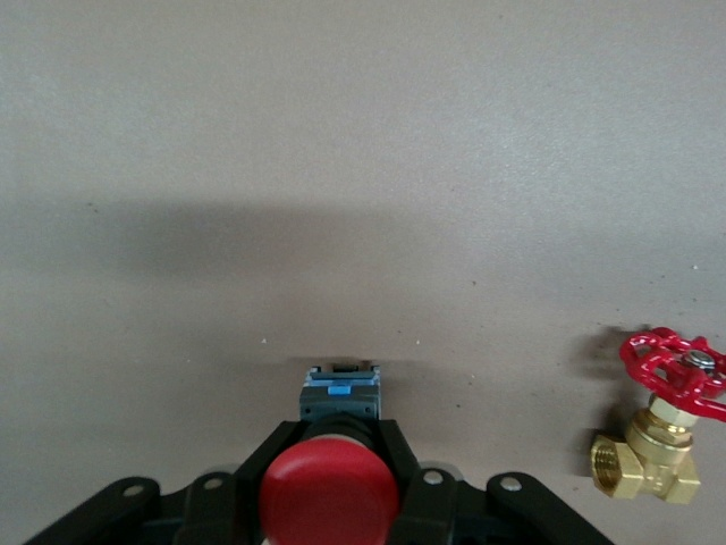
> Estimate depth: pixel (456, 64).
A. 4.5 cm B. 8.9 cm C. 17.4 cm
C.
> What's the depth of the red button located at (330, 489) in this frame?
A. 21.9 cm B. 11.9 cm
B.
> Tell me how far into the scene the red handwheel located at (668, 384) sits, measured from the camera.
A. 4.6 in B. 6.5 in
B.
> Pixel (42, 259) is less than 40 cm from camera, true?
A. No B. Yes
B.
